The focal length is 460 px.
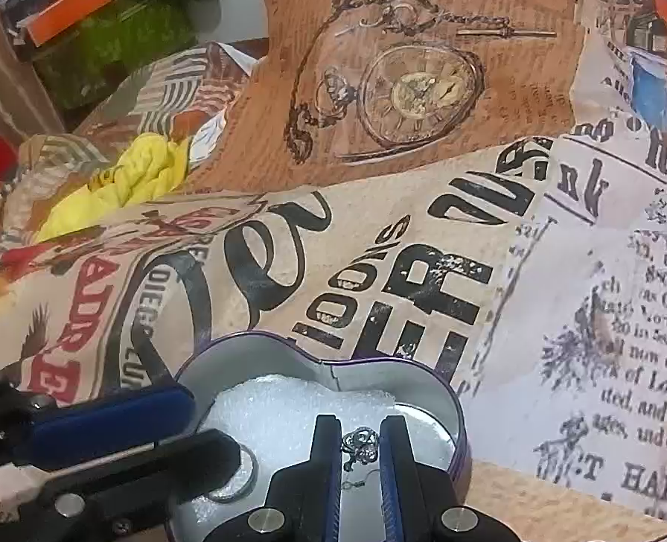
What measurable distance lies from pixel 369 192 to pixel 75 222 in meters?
0.381

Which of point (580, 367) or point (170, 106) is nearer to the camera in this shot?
point (580, 367)

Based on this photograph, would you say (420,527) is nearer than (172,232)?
Yes

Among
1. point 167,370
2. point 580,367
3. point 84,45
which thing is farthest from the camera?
point 84,45

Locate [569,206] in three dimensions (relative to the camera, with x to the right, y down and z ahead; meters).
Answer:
(0.123, -0.036, 0.217)

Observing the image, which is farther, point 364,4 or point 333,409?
point 364,4

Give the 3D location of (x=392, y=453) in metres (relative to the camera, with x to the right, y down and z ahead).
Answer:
(0.013, 0.041, 0.098)

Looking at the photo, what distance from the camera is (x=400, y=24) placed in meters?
0.447

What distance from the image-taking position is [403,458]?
96 millimetres

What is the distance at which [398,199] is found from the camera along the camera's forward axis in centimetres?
25.7

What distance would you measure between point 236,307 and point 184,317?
0.029 meters

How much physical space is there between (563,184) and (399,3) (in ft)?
1.110

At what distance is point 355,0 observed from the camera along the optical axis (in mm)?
456

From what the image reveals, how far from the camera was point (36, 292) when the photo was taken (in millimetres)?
273

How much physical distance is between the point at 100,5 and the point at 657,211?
151.8 cm

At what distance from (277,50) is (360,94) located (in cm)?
15.4

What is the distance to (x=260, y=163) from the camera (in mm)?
482

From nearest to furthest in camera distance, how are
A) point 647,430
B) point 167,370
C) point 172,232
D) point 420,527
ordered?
point 420,527, point 647,430, point 167,370, point 172,232

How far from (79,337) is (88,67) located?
1.417 metres

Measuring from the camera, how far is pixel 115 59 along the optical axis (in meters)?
1.255

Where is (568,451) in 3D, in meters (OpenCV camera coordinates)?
(0.082, 0.061, 0.136)

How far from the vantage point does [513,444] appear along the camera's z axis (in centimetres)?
14.5

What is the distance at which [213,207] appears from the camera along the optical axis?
40.6 centimetres
